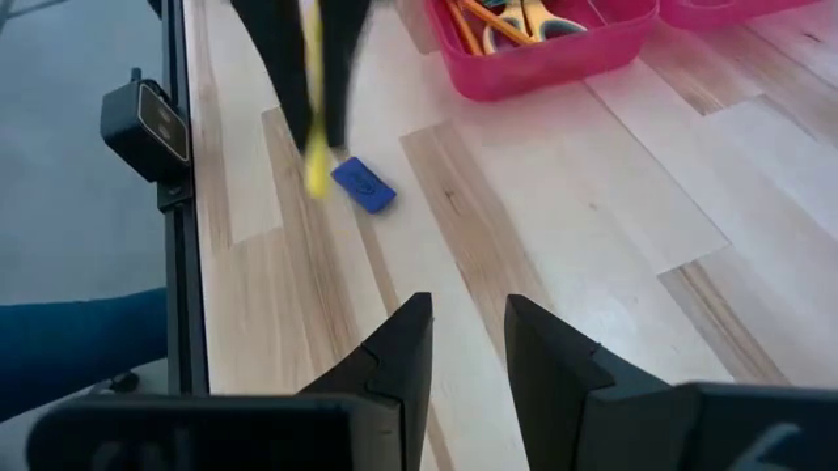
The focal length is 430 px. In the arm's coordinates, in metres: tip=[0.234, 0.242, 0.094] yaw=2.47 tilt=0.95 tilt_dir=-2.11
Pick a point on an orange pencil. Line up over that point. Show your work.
Orange pencil: at (511, 32)
Spot straight below the gripper: (489, 397)
Offset right in the image ≈ 0.035 m
Offset up in the image ≈ 0.237 m
Image right, in the arm's axes = (cos(yaw), sin(yaw)) = (cos(2.47), sin(2.47)) = (-0.783, 0.622)
Image up, in the arm's axes = (-sin(yaw), cos(yaw)) = (-0.622, -0.783)
Move = offset right * image right + offset up * image up = 0.035 * (-0.783, 0.622) + 0.237 * (-0.622, -0.783) = (-0.175, -0.164) m
Goal = tip + move = (0.234, 0.242) + (-0.175, -0.164) = (0.059, 0.078) m
Distance to move = sqrt((-0.175)^2 + (-0.164)^2) = 0.240 m
Lined up before the move (within 0.02 m)? 0.240 >= 0.02, so no
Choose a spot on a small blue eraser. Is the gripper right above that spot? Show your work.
Small blue eraser: at (364, 187)
Spot straight below the gripper: (489, 397)
Offset right in the image ≈ -0.066 m
Offset up in the image ≈ 0.123 m
Image right, in the arm's axes = (cos(yaw), sin(yaw)) = (cos(2.47), sin(2.47)) = (-0.783, 0.622)
Image up, in the arm's axes = (-sin(yaw), cos(yaw)) = (-0.622, -0.783)
Move = offset right * image right + offset up * image up = -0.066 * (-0.783, 0.622) + 0.123 * (-0.622, -0.783) = (-0.025, -0.137) m
Goal = tip + move = (0.234, 0.242) + (-0.025, -0.137) = (0.209, 0.105) m
Distance to move = sqrt((-0.025)^2 + (-0.137)^2) = 0.139 m
Lined up (within 0.02 m)? 0.139 >= 0.02, so no
